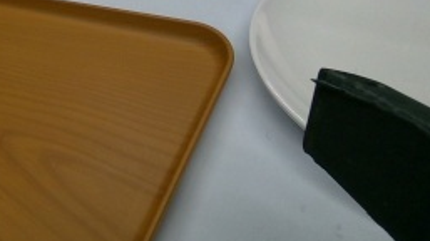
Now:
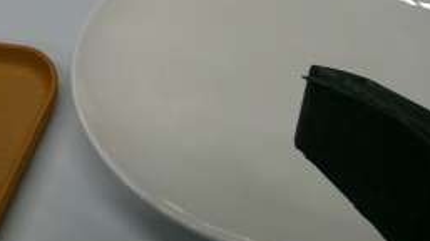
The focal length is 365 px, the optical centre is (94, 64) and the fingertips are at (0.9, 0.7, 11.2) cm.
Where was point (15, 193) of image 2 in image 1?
[195, 145]
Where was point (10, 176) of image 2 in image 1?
[191, 129]
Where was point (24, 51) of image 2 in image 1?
[195, 26]
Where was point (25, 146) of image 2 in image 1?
[204, 106]
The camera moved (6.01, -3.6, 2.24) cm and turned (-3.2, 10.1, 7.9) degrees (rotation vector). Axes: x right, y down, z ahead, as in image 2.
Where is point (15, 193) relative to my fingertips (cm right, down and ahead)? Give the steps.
Same point in image 1: (195, 145)
Lens distortion: small
Corrected for the turn = (195, 145) rotated by (3.2, -10.1, -7.9) degrees = (136, 112)
Parallax in x = 136 - 15 = 121 px
Pixels from centre = 136 - 94 = 42 px
Depth = (focal length * move right - pixels from centre * move ahead) / parallax = (365 * 6.01 - 42 * 2.24) / 121 = (2193.65 - 94.08) / 121 = 2099.57 / 121 = 17.4 cm
Right of the camera = (x - centre x) * depth / focal length = (15 - 94) * 17.4 / 365 = -3.8 cm
Down from the camera = (y - centre y) * depth / focal length = (193 - 64) * 17.4 / 365 = 6.1 cm
Offset = (right, down, depth) - fingertips = (-3.8, 6.1, 17.4) - (0.9, 0.7, 11.2) = (-4.7, 5.4, 6.2) cm
Is that point where the fingertips would close? no
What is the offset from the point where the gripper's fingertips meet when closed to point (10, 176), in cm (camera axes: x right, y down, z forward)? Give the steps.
Same point in image 1: (191, 129)
Lens distortion: small
Corrected for the turn = (191, 129) rotated by (3.2, -10.1, -7.9) degrees = (130, 97)
Parallax in x = 130 - 10 = 120 px
Pixels from centre = 130 - 94 = 36 px
Depth = (focal length * move right - pixels from centre * move ahead) / parallax = (365 * 6.01 - 36 * 2.24) / 120 = (2193.65 - 80.64) / 120 = 2113.01 / 120 = 17.6 cm
Right of the camera = (x - centre x) * depth / focal length = (10 - 94) * 17.6 / 365 = -4.1 cm
Down from the camera = (y - centre y) * depth / focal length = (176 - 64) * 17.6 / 365 = 5.4 cm
Offset = (right, down, depth) - fingertips = (-4.1, 5.4, 17.6) - (0.9, 0.7, 11.2) = (-5.0, 4.7, 6.4) cm
Is that point where the fingertips would close? no
